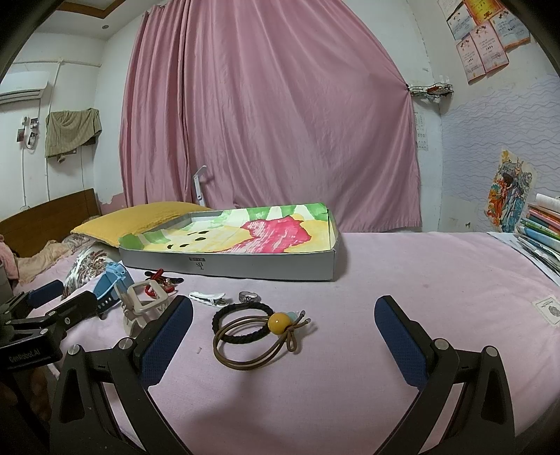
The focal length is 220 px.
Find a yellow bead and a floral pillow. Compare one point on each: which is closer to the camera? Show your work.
Yellow bead: pixel (279, 321), depth ~ 15.1 cm
Floral pillow: pixel (107, 253), depth ~ 54.4 cm
Depths: 15.1 < 54.4
Closer to the camera: yellow bead
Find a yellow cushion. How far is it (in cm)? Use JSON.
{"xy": [137, 220], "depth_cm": 62.0}
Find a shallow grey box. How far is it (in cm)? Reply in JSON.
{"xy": [315, 266], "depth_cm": 22.8}
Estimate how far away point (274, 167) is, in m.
1.376
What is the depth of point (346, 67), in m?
1.019
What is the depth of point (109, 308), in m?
0.181
